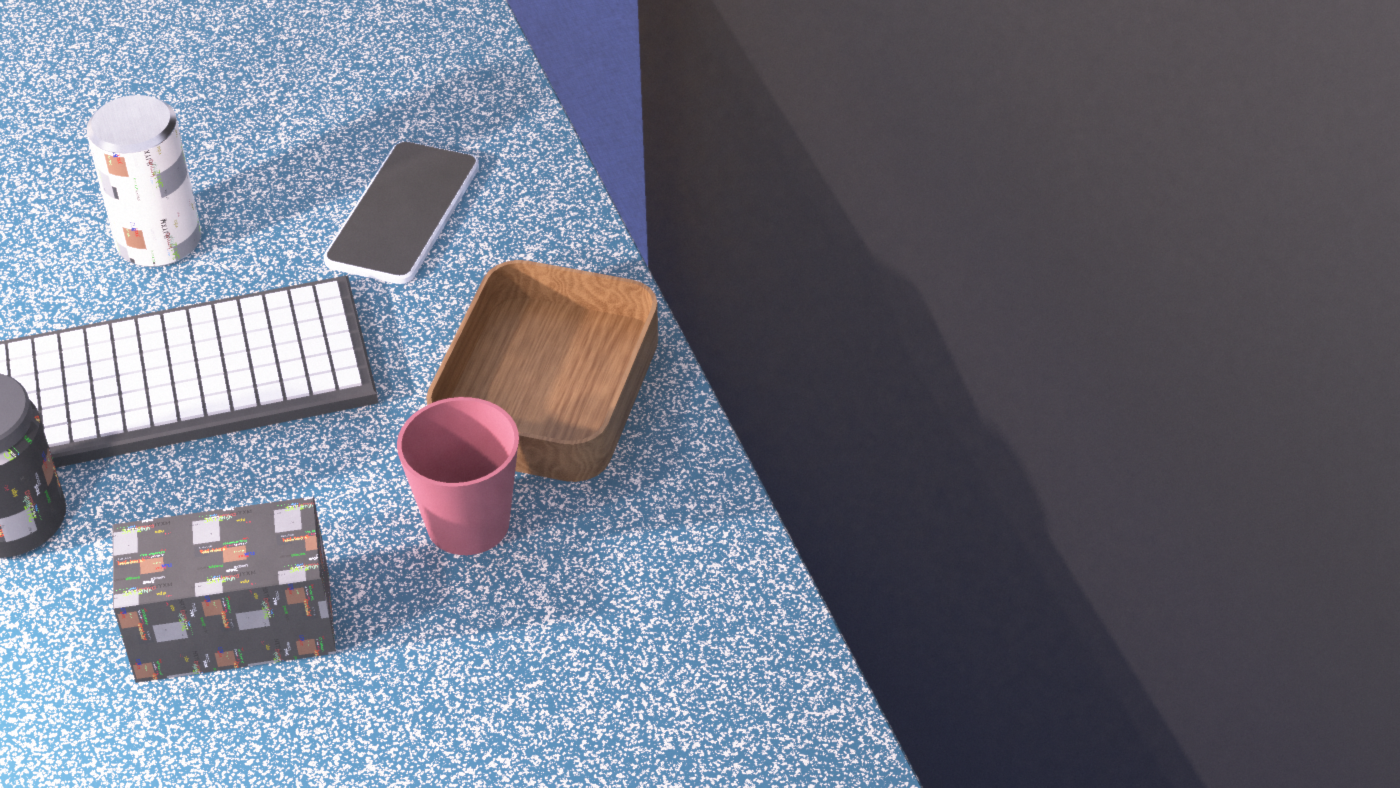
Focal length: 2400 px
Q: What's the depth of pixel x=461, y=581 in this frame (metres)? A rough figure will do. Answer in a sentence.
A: The camera is separated from pixel x=461, y=581 by 1.6m.
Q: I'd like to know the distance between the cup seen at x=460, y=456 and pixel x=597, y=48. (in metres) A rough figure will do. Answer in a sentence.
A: The vector from the cup seen at x=460, y=456 to pixel x=597, y=48 has a length of 1.8m.
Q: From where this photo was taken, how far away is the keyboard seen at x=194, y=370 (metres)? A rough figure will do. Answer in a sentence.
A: In camera coordinates, the keyboard seen at x=194, y=370 has a depth of 1.7m.
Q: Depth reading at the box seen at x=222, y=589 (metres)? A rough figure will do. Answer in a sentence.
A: From the viewpoint of this photo, the box seen at x=222, y=589 is 1.5m away.
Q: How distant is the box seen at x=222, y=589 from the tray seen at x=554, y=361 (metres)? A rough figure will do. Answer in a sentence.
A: As the crow flies, the tray seen at x=554, y=361 to the box seen at x=222, y=589 is 0.3m.
